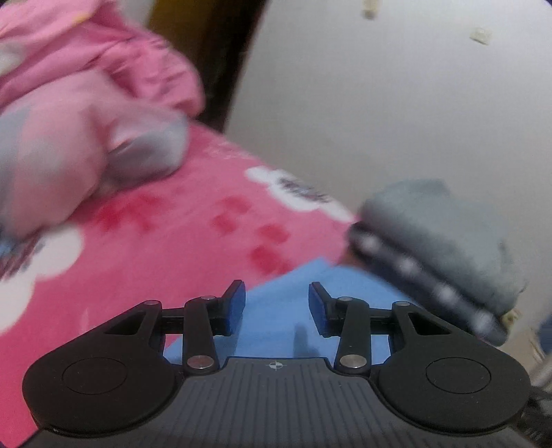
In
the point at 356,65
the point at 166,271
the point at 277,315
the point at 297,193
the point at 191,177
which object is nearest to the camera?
the point at 277,315

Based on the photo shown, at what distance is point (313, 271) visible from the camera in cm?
26.6

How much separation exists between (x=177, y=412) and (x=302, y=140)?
139.1 centimetres

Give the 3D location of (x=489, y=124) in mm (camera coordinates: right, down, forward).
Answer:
(880, -434, 752)

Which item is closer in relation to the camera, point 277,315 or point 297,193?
point 277,315

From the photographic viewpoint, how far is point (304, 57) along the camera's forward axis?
118.5cm

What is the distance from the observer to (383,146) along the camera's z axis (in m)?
1.081

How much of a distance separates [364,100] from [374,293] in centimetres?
110.2

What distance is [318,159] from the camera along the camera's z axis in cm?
129.8

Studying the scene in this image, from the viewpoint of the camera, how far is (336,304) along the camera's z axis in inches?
4.18

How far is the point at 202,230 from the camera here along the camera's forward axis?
1.188 ft

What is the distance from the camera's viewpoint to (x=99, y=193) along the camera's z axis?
0.333 m

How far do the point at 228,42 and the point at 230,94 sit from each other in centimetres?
41.8

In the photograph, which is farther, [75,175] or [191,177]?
[191,177]

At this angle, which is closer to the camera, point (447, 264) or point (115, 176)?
point (447, 264)

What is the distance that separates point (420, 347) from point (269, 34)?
170.9cm

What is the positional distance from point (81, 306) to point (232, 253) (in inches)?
7.98

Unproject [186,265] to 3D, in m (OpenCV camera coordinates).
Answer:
(-0.108, 0.044, 0.295)

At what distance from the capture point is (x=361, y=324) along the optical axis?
83mm

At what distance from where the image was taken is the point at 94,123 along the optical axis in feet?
0.891

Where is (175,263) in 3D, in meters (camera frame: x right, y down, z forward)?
(-0.121, 0.041, 0.291)

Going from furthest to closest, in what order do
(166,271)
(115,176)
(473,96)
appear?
(473,96)
(115,176)
(166,271)

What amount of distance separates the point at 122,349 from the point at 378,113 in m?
1.246
